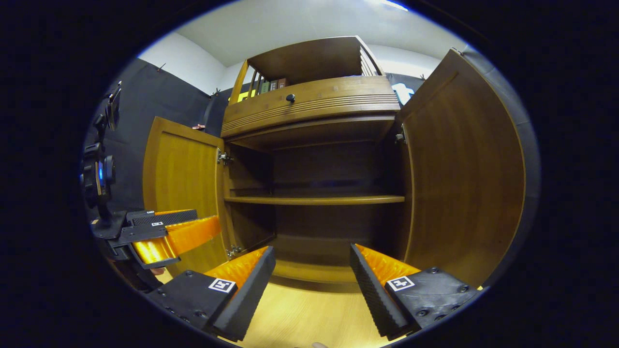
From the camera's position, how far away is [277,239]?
2.445 feet

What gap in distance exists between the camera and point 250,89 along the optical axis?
621 mm

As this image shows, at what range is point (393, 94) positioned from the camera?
0.31 m

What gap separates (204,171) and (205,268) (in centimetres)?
35.4

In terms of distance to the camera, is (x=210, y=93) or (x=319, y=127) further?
(x=210, y=93)

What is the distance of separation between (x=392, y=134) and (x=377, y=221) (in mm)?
510

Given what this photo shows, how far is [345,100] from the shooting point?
34.4cm

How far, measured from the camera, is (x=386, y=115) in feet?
1.07

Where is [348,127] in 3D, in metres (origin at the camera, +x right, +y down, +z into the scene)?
(0.107, -0.160, 0.407)

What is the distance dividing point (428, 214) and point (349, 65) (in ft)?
2.84

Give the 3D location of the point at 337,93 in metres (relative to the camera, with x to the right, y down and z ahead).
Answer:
(0.071, -0.254, 0.352)

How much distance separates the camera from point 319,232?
29.36 inches

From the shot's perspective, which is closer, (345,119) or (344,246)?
(345,119)

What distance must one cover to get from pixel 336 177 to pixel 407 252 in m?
0.48

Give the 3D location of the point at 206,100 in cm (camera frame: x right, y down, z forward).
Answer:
(-89.2, -75.2, 95.3)

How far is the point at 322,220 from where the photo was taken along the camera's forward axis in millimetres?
749

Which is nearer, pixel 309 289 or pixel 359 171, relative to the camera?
pixel 309 289

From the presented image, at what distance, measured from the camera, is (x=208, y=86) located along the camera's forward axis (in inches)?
40.17

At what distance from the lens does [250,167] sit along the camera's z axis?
608 millimetres

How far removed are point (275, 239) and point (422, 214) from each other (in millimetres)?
708

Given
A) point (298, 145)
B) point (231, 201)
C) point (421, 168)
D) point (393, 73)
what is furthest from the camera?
point (393, 73)

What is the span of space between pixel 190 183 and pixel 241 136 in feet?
0.76

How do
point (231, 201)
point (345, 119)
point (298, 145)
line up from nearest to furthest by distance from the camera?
1. point (345, 119)
2. point (231, 201)
3. point (298, 145)
